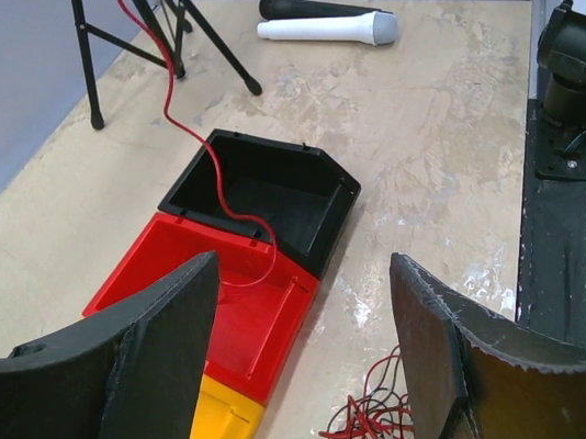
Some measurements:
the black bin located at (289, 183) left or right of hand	left
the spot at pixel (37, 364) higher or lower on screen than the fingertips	lower
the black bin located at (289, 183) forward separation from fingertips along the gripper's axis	27.4 cm
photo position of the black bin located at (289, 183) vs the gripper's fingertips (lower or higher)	higher
